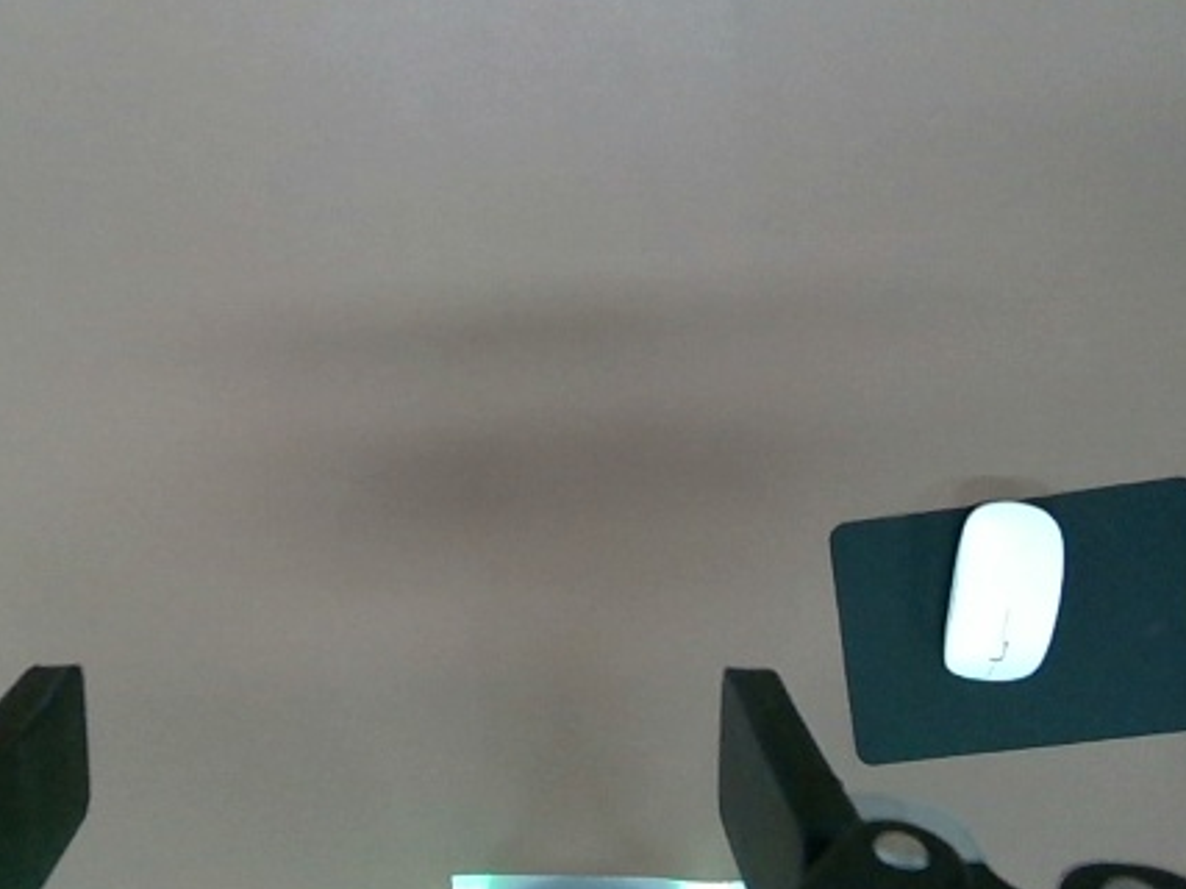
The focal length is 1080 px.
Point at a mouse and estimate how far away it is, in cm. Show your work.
Position in the image: (1009, 551)
Edge pixels: (954, 585), (1059, 600)
Span in pixels = sqrt((1059 - 954)**2 + (600 - 585)**2) = 106 px
Actual span ~ 6.0 cm
Depth = focal length * actual span / span in pixels = 1080 * 6.0 / 106 = 61.1 cm
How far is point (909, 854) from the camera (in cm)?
10.1
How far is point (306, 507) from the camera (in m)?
0.658
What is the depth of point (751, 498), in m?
0.632
